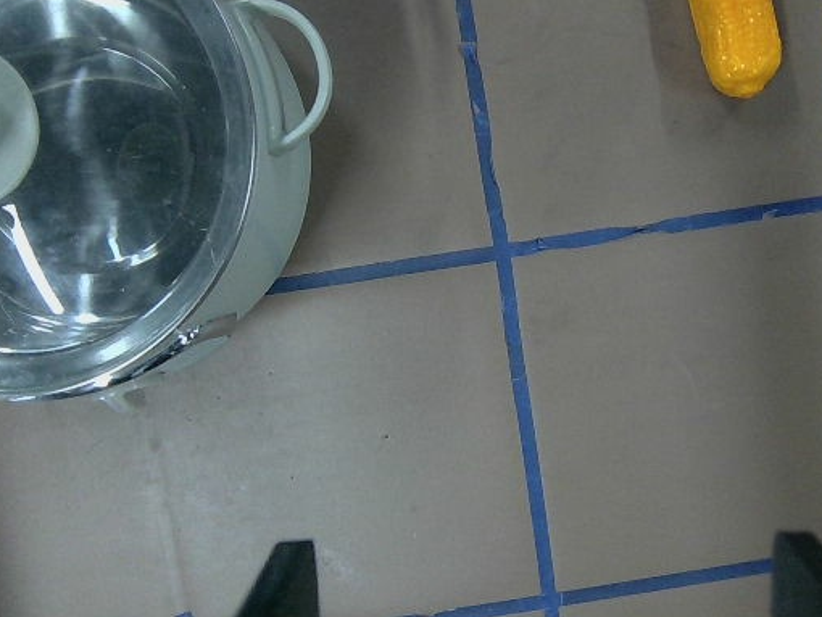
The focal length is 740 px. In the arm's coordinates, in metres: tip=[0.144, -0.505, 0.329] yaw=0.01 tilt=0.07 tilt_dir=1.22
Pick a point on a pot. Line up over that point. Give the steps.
Pot: pixel (137, 123)
Where the gripper would land: (491, 359)
Offset right in the picture ~ -0.203 m
Offset up in the picture ~ 0.145 m
Picture right, in the arm's axes = (cos(yaw), sin(yaw)) = (cos(0.01), sin(0.01)) = (1.000, 0.010)
Picture up, in the arm's axes = (-sin(yaw), cos(yaw)) = (-0.010, 1.000)
Move = offset right * picture right + offset up * picture up = -0.203 * (1.000, 0.010) + 0.145 * (-0.010, 1.000) = (-0.204, 0.143) m
Target = tip + move = (0.144, -0.505) + (-0.204, 0.143) = (-0.060, -0.362) m
Length of the move = sqrt((-0.204)**2 + 0.143**2) = 0.249 m
Lined up before the move (within 0.02 m)? 0.249 >= 0.02, so no
